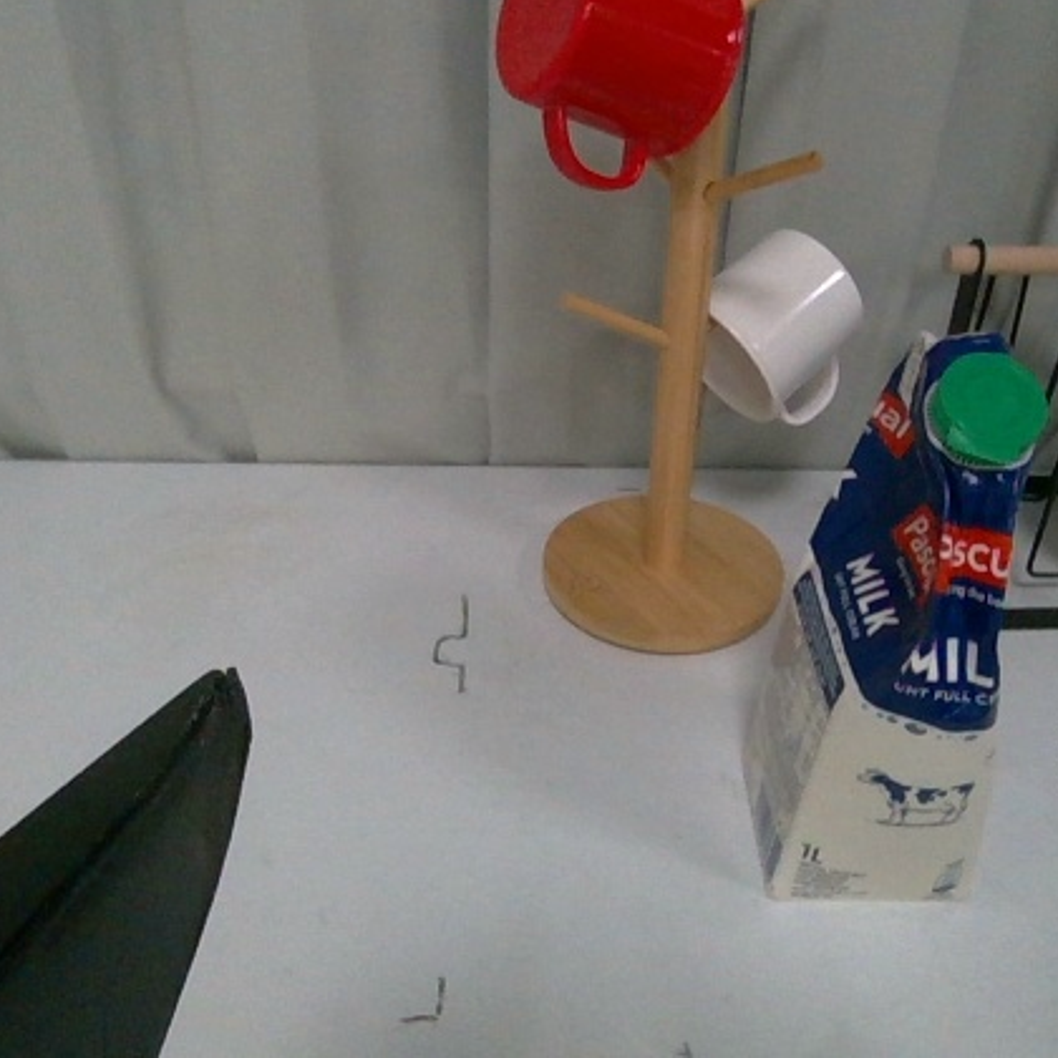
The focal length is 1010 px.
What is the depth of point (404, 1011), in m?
0.333
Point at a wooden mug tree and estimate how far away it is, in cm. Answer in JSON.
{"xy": [663, 573], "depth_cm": 51.8}
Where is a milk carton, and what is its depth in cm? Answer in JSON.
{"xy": [870, 744], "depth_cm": 31.3}
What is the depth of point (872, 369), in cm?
57.8
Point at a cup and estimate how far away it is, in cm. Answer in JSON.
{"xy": [787, 303], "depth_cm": 46.0}
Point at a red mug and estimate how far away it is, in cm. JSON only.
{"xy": [618, 39], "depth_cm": 34.5}
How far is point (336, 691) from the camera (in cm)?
46.2
